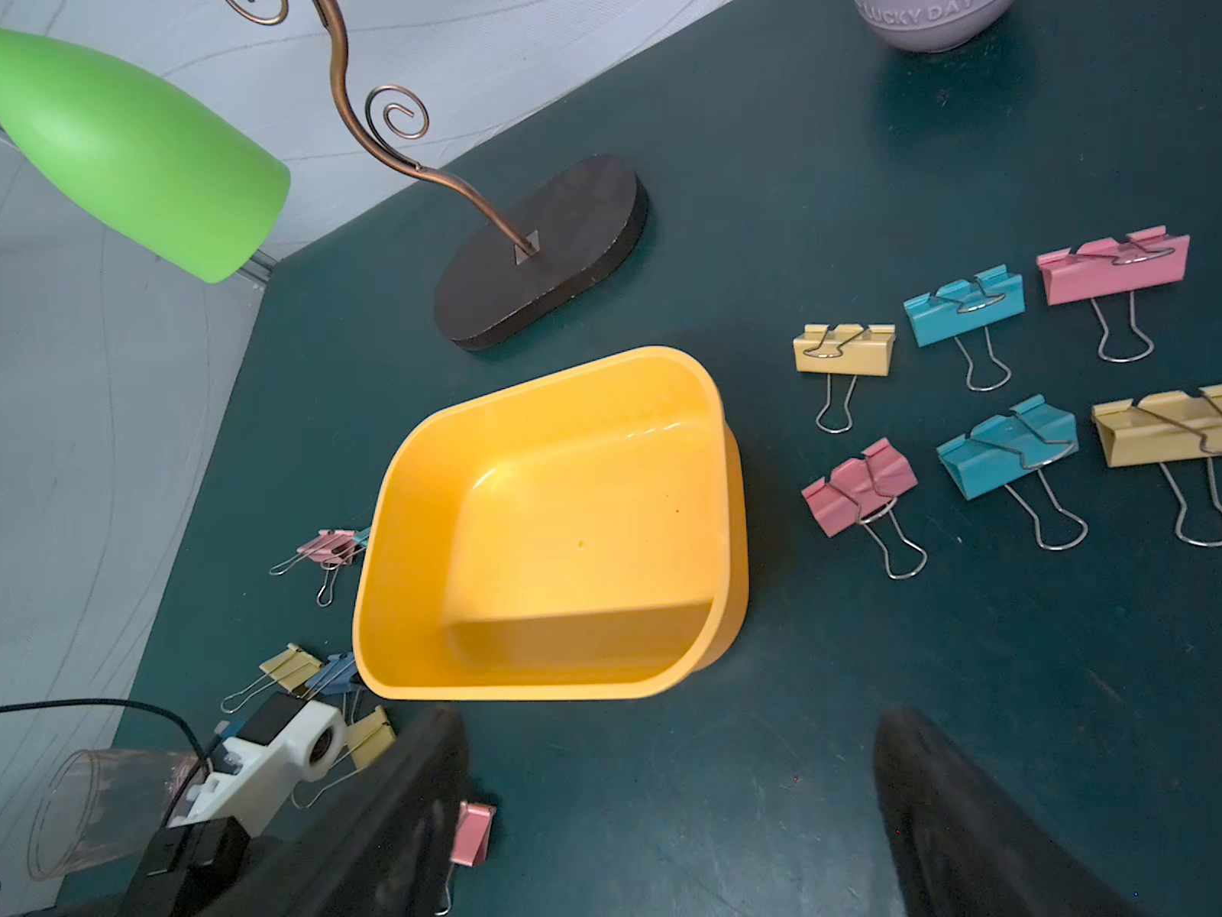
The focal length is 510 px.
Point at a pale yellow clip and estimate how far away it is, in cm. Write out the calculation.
Position in the image: (1140, 431)
Endpoints: (1184, 392), (1194, 458)
Size in the image = sqrt((1194 - 1184)^2 + (458 - 392)^2) = 67 px
True size ≈ 3.0 cm
Distance = focal length * true size / size in the image = 510 * 3.0 / 67 = 22.8 cm
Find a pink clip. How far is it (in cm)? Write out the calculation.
Position in the image: (1110, 265)
Endpoints: (1111, 238), (1122, 292)
Size in the image = sqrt((1122 - 1111)^2 + (292 - 238)^2) = 55 px
True size ≈ 2.8 cm
Distance = focal length * true size / size in the image = 510 * 2.8 / 55 = 26.0 cm
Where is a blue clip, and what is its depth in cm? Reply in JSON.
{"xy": [972, 303], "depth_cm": 28.1}
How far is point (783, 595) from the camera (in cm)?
28.5
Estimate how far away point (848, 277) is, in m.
0.34
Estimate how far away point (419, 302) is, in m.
0.59
